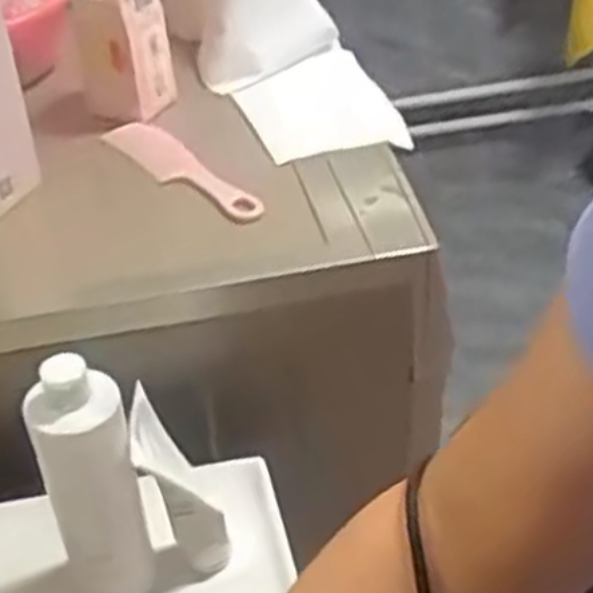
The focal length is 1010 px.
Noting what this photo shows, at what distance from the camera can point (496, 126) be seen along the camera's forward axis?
2403 mm

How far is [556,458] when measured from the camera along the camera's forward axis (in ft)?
1.206

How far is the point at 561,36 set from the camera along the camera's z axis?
7.480ft

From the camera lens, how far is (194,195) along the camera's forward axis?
2.939 feet

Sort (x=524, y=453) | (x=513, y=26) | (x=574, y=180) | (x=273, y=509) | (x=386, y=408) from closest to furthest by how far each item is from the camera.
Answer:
1. (x=524, y=453)
2. (x=273, y=509)
3. (x=386, y=408)
4. (x=513, y=26)
5. (x=574, y=180)

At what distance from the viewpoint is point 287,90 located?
41.95 inches

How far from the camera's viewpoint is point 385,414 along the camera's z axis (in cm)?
82.9

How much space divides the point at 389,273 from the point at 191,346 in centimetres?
16.6

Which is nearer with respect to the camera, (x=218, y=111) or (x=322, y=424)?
(x=322, y=424)

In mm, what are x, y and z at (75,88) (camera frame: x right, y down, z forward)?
(-215, -199, 1002)

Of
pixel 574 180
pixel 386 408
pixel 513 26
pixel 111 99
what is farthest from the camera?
pixel 574 180

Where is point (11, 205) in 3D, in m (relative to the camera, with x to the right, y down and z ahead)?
(-0.247, -0.078, 0.876)

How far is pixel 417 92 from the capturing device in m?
2.291

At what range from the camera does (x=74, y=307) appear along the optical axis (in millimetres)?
775

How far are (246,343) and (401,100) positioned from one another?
1575mm

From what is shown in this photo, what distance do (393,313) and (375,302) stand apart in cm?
1.7

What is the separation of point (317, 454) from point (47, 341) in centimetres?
23.6

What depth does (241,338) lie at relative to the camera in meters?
0.804

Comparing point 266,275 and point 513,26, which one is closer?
point 266,275

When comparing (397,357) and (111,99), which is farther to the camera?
(111,99)

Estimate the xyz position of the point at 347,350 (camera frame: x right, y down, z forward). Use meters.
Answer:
(0.041, 0.044, 0.817)

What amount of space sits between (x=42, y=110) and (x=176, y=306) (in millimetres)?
340

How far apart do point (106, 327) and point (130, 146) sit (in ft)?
0.795
